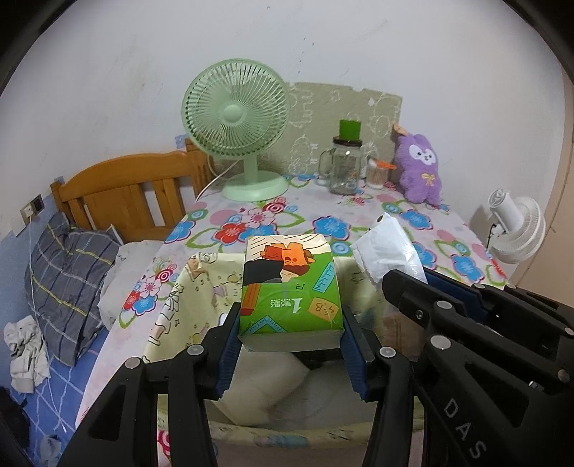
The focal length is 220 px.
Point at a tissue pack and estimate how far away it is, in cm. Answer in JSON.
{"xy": [288, 291], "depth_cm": 11.4}
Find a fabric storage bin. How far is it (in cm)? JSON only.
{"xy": [168, 305], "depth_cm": 15.3}
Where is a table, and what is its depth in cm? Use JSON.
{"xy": [412, 215], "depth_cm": 46.6}
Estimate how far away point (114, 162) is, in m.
0.57
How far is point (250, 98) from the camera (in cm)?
32.8
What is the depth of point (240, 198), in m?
0.51
